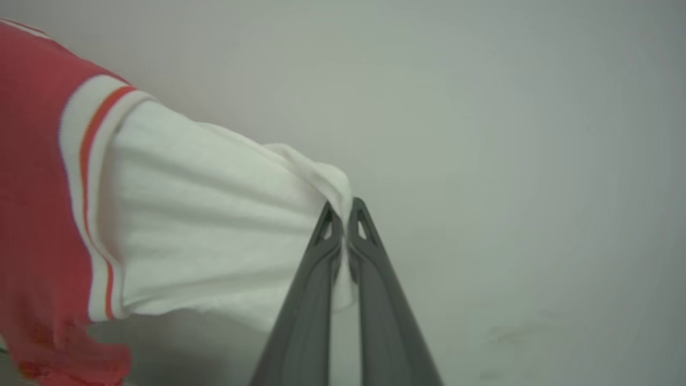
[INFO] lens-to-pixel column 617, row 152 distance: 0.24 m
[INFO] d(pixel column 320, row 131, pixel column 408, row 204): 0.12 m
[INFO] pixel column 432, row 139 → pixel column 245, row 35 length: 0.18 m
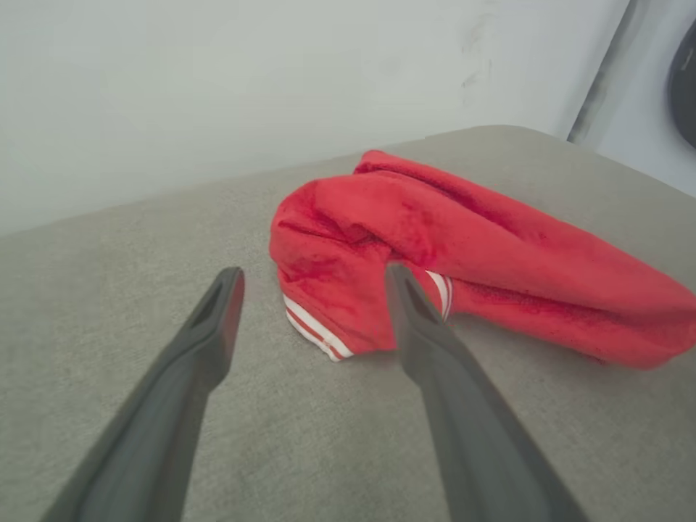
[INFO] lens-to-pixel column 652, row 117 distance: 0.93 m
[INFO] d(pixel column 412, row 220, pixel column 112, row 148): 0.46 m
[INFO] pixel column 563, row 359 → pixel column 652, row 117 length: 1.05 m
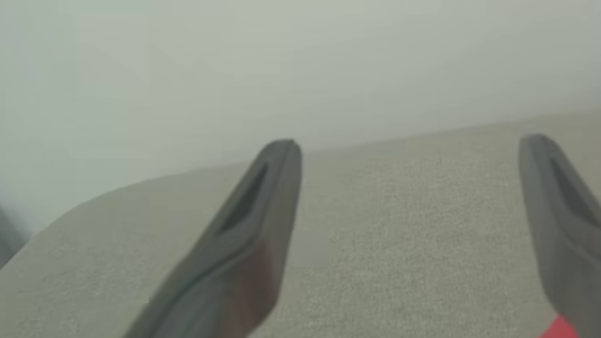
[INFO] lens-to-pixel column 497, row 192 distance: 0.38 m
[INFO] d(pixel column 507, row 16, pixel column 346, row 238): 0.37 m
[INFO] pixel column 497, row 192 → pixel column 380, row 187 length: 0.09 m
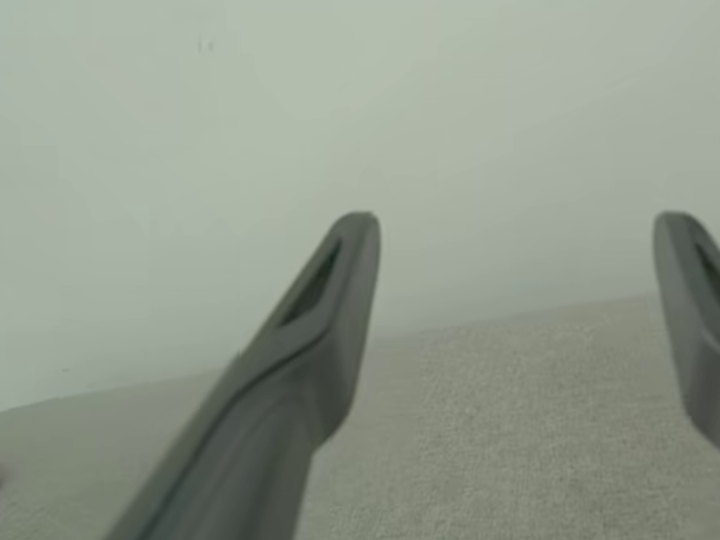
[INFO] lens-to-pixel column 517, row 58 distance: 0.58 m
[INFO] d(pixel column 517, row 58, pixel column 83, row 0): 0.42 m
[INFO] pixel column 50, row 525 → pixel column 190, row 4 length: 0.44 m
